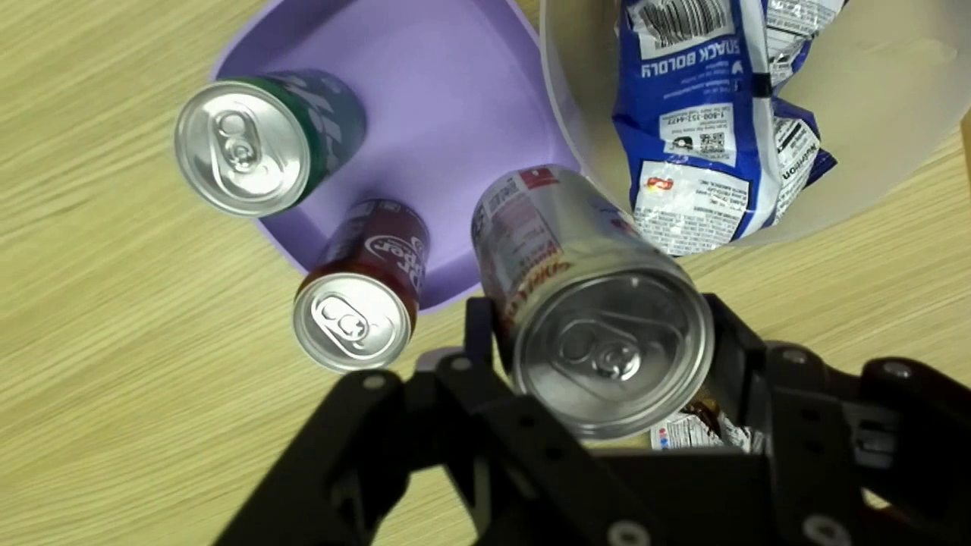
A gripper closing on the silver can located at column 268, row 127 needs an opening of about 5 cm.
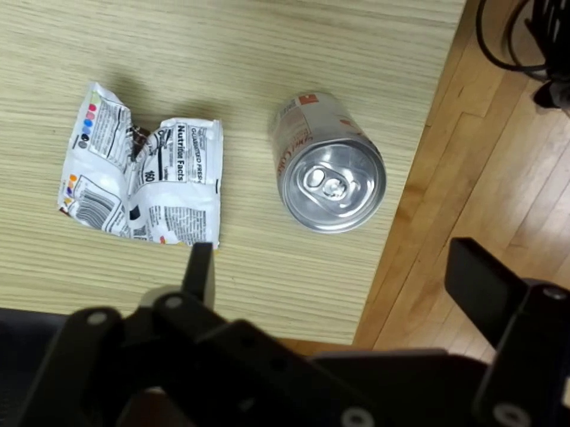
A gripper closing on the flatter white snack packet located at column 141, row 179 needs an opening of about 11 cm.
